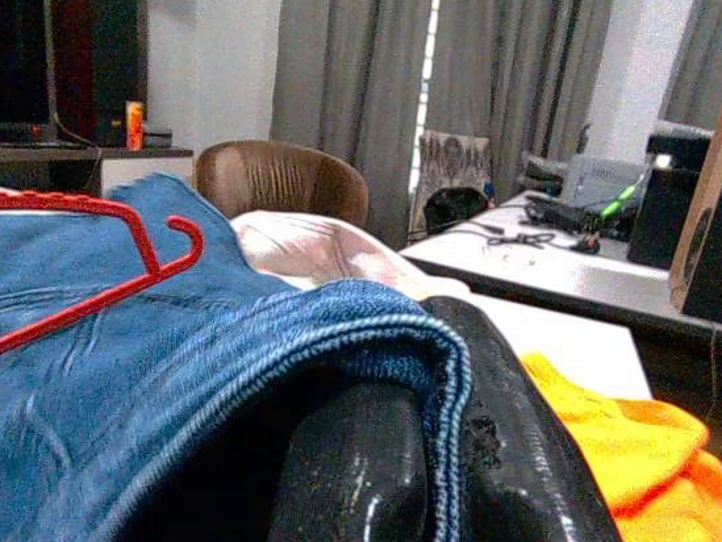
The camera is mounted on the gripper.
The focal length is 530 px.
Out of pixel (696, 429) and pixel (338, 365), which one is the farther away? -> pixel (696, 429)
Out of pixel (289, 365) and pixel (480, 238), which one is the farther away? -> pixel (480, 238)
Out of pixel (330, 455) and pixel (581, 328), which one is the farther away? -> pixel (581, 328)
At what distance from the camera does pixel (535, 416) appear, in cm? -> 6.4cm
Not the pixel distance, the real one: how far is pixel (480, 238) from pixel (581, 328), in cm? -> 41.9cm
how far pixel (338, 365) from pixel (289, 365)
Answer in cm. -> 0.6cm
